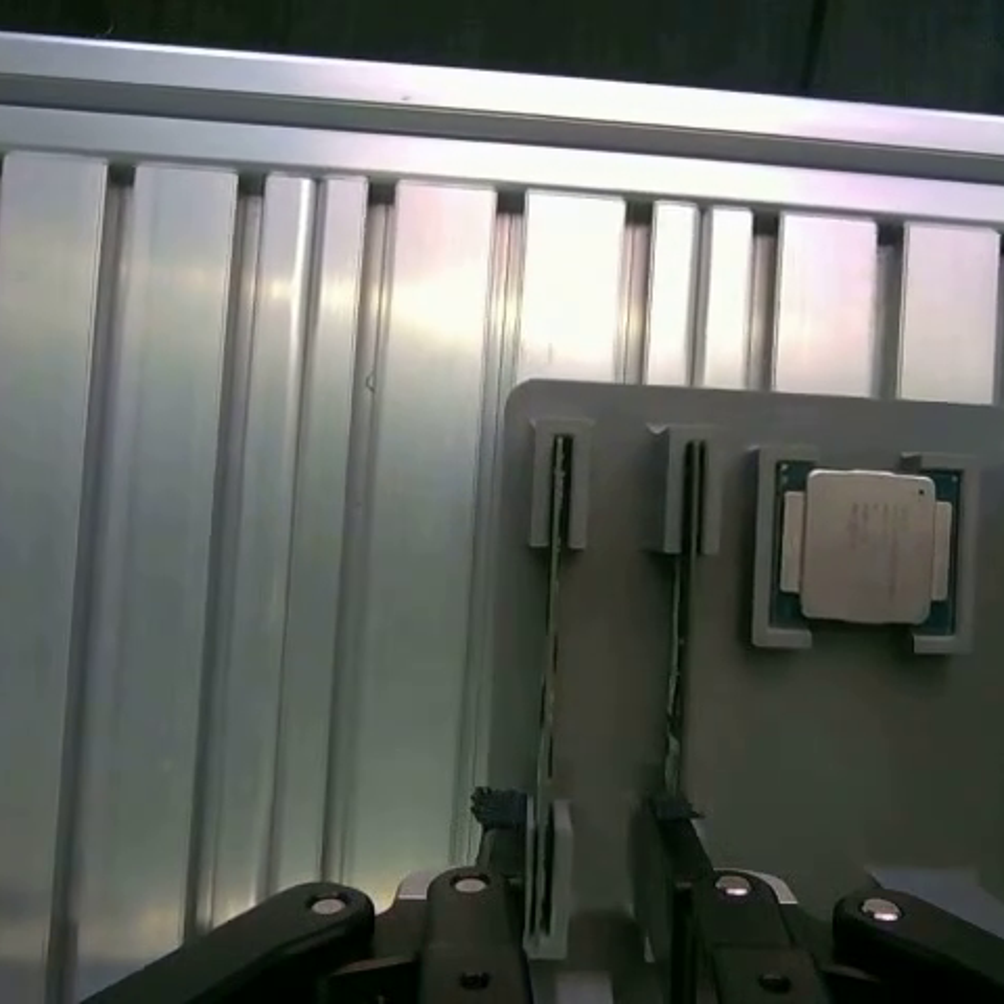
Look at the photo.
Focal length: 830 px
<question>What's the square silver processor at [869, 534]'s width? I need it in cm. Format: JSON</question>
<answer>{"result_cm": 3.8}</answer>
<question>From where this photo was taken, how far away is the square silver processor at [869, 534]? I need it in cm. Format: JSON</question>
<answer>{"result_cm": 23.3}</answer>
